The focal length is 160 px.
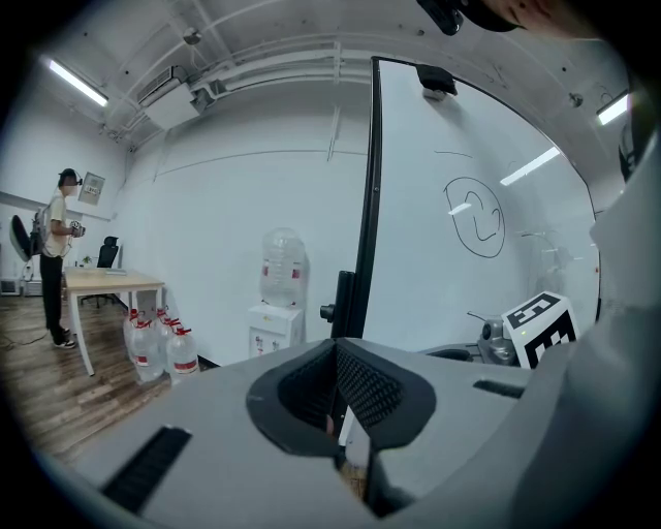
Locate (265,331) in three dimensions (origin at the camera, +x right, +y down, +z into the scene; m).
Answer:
(-0.402, 0.421, 0.864)

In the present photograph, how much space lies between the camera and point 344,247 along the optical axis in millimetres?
1076

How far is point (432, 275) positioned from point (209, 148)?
2399 mm

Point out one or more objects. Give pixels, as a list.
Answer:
- water dispenser (278, 311)

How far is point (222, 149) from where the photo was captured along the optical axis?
50.71 inches

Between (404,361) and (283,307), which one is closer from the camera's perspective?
(404,361)

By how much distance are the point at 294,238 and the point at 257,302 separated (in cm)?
57.8

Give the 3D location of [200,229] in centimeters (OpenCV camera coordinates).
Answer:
(-126.6, -31.4, 123.1)

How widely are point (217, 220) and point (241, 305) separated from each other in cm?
79.8

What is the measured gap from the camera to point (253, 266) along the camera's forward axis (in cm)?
113.0

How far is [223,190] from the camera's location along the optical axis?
1232mm

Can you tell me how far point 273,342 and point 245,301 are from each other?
0.454 metres

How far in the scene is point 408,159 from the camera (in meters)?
0.196

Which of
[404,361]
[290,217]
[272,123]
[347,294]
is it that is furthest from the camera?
[272,123]

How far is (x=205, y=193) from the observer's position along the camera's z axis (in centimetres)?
126.1

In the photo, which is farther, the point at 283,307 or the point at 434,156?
the point at 283,307

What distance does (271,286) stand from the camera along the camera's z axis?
95.3cm

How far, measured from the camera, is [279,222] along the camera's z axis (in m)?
1.139
